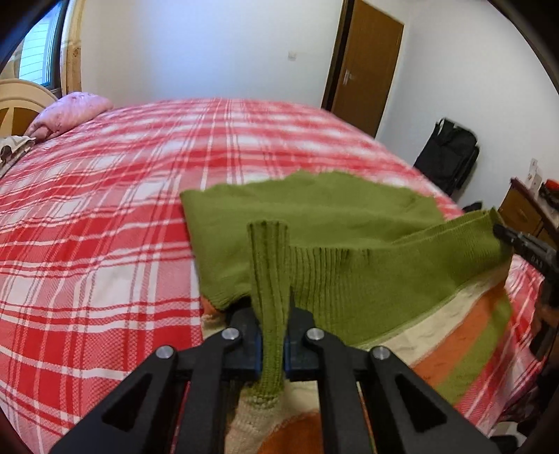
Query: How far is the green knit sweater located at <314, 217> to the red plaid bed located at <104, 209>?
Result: 29.1 cm
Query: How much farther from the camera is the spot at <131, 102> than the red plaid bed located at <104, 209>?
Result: 120.7 cm
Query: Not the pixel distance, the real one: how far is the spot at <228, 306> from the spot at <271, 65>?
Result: 235.3 cm
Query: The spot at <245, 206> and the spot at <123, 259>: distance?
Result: 14.7 cm
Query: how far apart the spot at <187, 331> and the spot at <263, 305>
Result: 9.2 cm
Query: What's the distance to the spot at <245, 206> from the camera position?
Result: 24.0 cm
